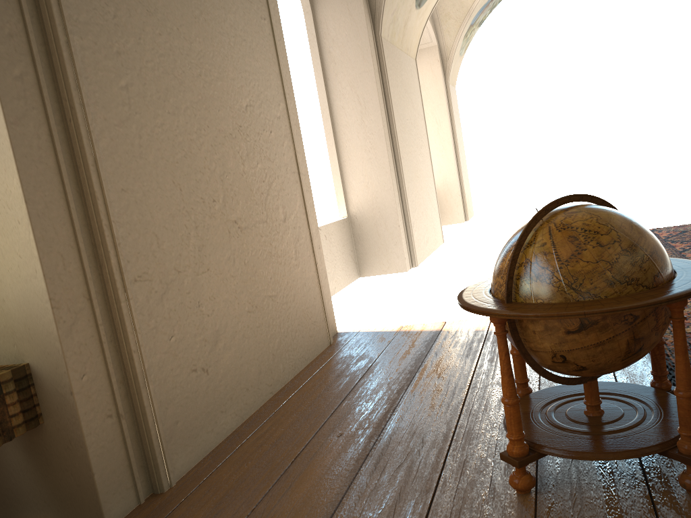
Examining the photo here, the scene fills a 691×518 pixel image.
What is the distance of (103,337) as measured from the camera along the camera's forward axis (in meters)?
3.54

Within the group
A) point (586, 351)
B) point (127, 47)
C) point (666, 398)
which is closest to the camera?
point (586, 351)

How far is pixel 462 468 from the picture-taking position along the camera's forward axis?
11.2ft

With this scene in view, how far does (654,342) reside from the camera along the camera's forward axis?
2.91 metres

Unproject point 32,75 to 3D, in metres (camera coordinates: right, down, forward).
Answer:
(-1.72, -1.07, 3.29)

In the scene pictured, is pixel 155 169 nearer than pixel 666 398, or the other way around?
pixel 666 398

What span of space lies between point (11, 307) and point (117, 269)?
598mm

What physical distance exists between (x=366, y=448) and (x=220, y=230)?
2.06 metres

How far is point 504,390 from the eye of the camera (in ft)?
9.82

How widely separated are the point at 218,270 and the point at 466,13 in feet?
48.3

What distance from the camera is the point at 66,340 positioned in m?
3.30

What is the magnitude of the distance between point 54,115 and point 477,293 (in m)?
2.59

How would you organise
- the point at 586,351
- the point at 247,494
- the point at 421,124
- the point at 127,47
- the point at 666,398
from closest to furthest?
1. the point at 586,351
2. the point at 666,398
3. the point at 247,494
4. the point at 127,47
5. the point at 421,124

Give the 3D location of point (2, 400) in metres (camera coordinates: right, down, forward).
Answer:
(-1.82, 0.69, 3.18)

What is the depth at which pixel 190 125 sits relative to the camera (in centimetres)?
455

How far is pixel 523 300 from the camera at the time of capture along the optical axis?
293cm

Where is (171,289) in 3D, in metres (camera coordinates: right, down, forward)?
(-1.19, 0.13, 4.08)

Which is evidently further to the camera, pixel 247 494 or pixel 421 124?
pixel 421 124

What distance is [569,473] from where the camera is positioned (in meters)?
3.17

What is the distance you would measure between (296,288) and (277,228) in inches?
25.8

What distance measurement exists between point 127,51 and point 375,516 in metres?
3.26

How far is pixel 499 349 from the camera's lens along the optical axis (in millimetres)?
2975

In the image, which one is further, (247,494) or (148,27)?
(148,27)
